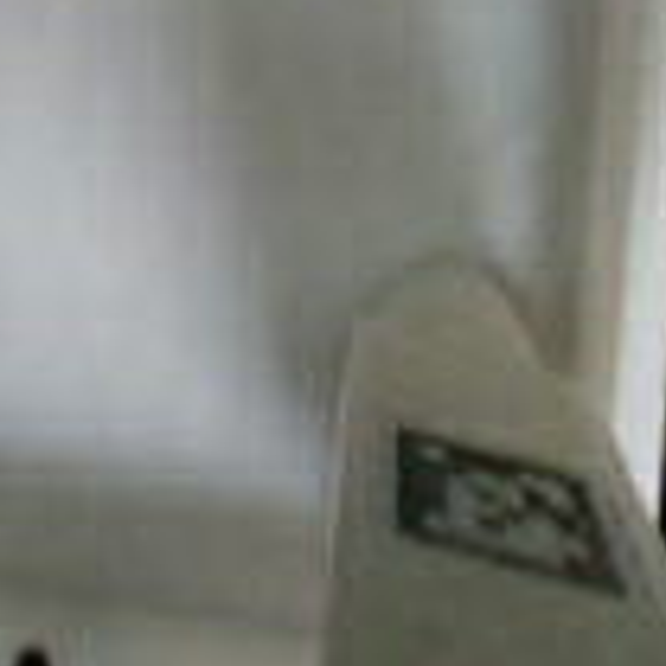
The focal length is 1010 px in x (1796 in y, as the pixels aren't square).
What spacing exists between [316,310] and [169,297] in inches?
0.86

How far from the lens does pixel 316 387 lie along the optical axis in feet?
0.50

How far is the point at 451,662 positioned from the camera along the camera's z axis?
0.251 feet

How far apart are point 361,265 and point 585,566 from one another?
0.06 metres

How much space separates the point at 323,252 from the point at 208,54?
0.077 ft

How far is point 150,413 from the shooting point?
15.5 cm

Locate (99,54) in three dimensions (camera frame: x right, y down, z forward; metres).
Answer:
(-0.034, -0.023, 0.149)

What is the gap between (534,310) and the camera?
15.0 centimetres

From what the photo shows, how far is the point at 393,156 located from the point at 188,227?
31 millimetres

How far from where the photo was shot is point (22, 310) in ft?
0.51

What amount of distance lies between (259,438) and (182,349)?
0.54 inches

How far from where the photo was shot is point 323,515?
0.15 meters

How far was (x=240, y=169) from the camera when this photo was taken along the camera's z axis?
0.491ft

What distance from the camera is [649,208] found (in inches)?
5.73

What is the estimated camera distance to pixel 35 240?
15.3 cm

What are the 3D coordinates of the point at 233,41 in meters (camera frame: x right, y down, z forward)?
(-0.014, -0.024, 0.147)

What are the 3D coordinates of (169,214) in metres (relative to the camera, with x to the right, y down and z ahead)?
(-0.024, -0.010, 0.151)

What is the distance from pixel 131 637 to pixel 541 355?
0.218ft
